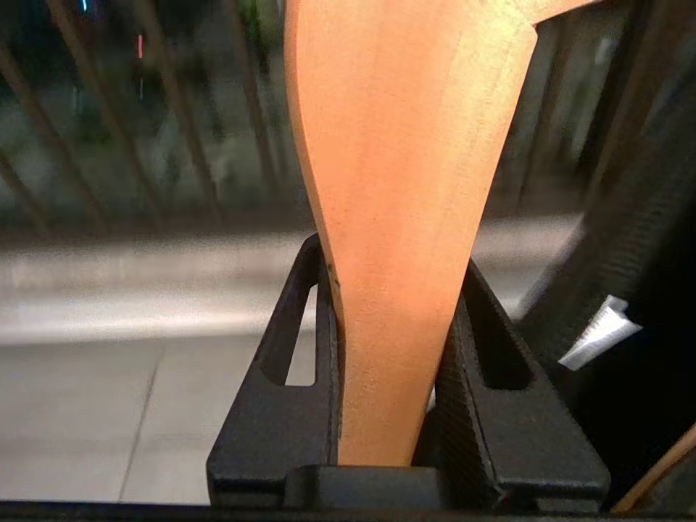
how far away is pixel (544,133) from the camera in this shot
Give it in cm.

I'd say 87.7 centimeters.

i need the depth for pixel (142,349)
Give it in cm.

It's about 114.0 centimeters away.

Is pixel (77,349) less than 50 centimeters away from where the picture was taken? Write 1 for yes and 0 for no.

0

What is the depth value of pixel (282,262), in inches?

Close to 39.2 inches.

